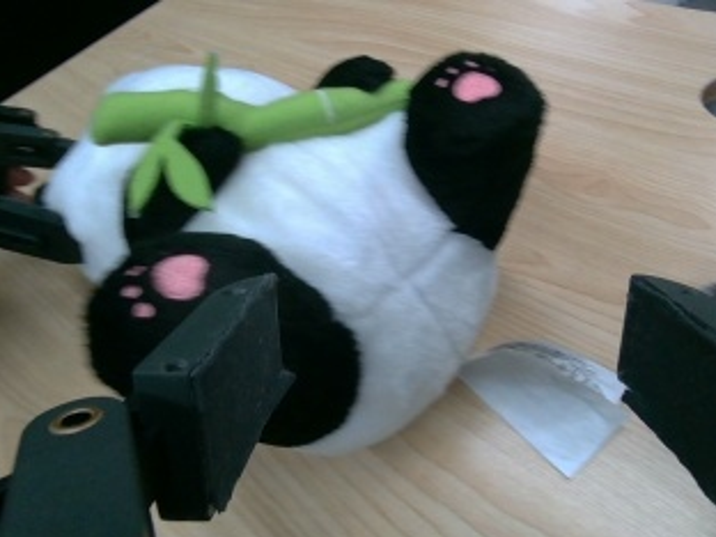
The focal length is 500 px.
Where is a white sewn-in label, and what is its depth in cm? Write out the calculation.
Pixel: (549, 402)
Edge pixels: (503, 344), (607, 442)
Apparent span = √((607 − 503)² + (442 − 344)²) = 143 px
Actual span ≈ 5.7 cm
Depth = focal length × actual span / apparent span = 500 × 5.7 / 143 = 19.9 cm
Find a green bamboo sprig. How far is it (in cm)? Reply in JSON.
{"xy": [258, 118], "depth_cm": 17.2}
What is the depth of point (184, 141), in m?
0.16
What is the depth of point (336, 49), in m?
0.41
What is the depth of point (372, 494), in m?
0.20
